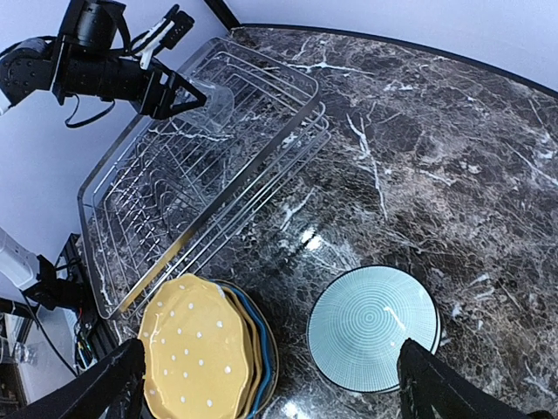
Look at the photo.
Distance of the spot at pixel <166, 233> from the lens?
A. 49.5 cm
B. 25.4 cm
A
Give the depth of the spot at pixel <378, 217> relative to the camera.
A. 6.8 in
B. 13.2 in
B
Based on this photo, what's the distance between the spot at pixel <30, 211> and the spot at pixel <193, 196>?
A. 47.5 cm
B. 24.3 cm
A
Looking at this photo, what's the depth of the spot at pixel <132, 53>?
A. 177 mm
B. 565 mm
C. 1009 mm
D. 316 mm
D
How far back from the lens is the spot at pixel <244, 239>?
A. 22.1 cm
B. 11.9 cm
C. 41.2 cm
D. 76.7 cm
C
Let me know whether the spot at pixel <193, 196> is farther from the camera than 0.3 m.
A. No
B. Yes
B
